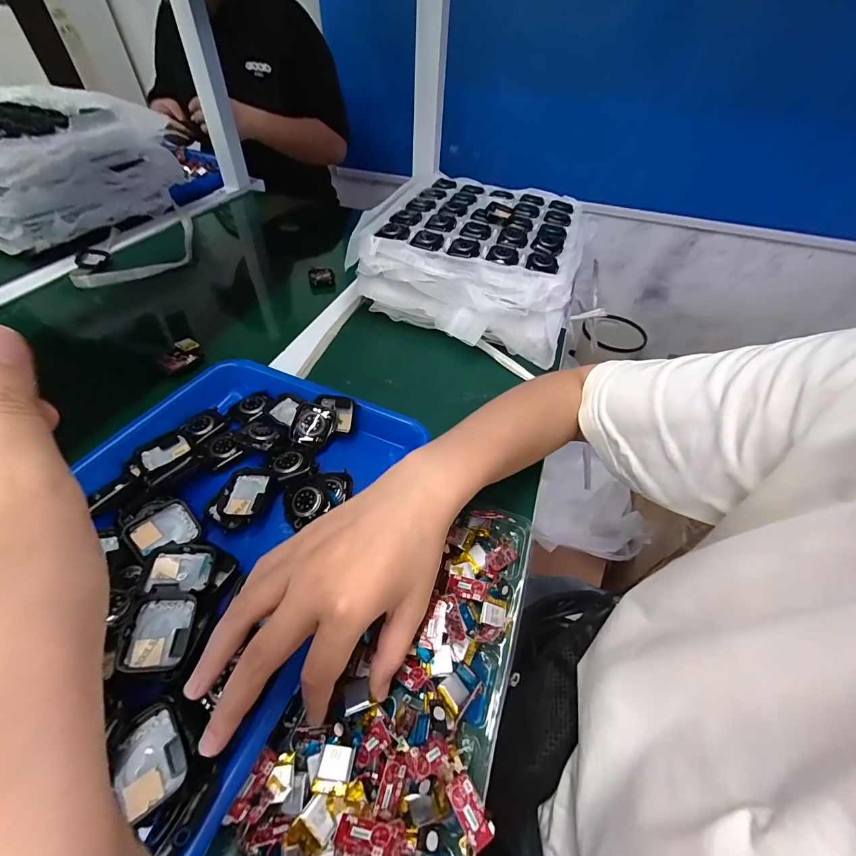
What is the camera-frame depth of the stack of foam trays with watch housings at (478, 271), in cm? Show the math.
Edges: (351, 235), (572, 291)
Physical size parallel to the image plane ≈ 32.6 cm
Size in pixels = sqrt((572 - 351)^2 + (291 - 235)^2) = 228 px
Focal length ≈ 390 px
Depth = focal length * physical size / size in pixels = 390 * 32.6 / 228 = 55.8 cm
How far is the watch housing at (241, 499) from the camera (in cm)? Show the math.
Edges: (265, 469), (221, 526)
Physical size parallel to the image plane ≈ 5.8 cm
Size in pixels = sqrt((265 - 221)^2 + (526 - 469)^2) = 72 px
Depth = focal length * physical size / size in pixels = 390 * 5.8 / 72 = 31.4 cm
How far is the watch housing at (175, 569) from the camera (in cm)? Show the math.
Edges: (145, 568), (213, 568)
Physical size parallel to the image plane ≈ 4.7 cm
Size in pixels = 213 - 145 = 68 px
Depth = focal length * physical size / size in pixels = 390 * 4.7 / 68 = 27.0 cm
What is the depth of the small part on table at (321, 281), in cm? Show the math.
Edges: (308, 280), (335, 280)
Physical size parallel to the image plane ≈ 4.2 cm
Size in pixels = 335 - 308 = 27 px
Depth = focal length * physical size / size in pixels = 390 * 4.2 / 27 = 60.7 cm
